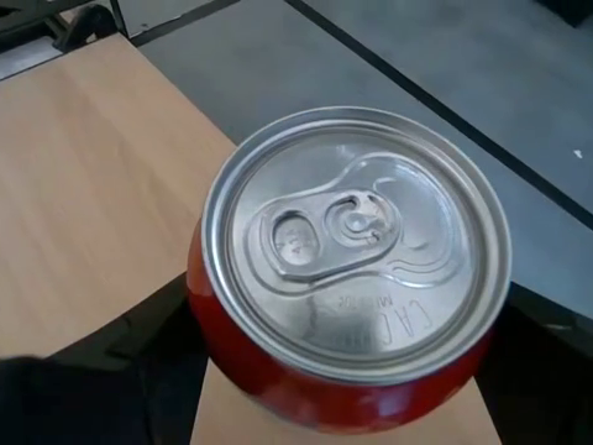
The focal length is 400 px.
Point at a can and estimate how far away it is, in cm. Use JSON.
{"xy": [351, 255], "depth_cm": 7.1}
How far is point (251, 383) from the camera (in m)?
0.072
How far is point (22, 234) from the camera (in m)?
0.203
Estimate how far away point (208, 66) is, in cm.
158.7
